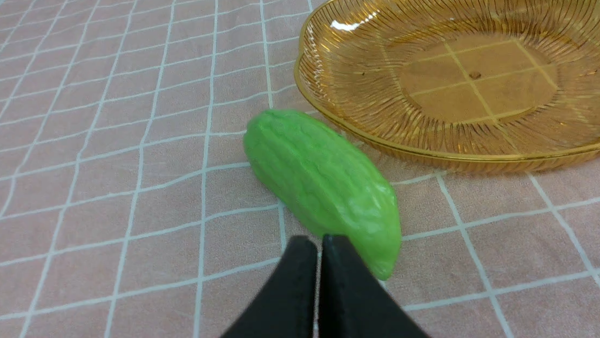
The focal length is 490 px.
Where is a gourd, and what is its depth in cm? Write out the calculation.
Pixel: (317, 172)
Endpoints: (298, 219), (363, 154)
Size in the image = √((363 - 298)² + (219 - 154)²) = 92 px
Actual size ≈ 4.8 cm
Depth = focal length × actual size / size in the image = 490 × 4.8 / 92 = 25.6 cm
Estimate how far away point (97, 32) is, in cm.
48.9
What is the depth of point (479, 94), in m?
0.321
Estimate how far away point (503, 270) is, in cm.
22.9
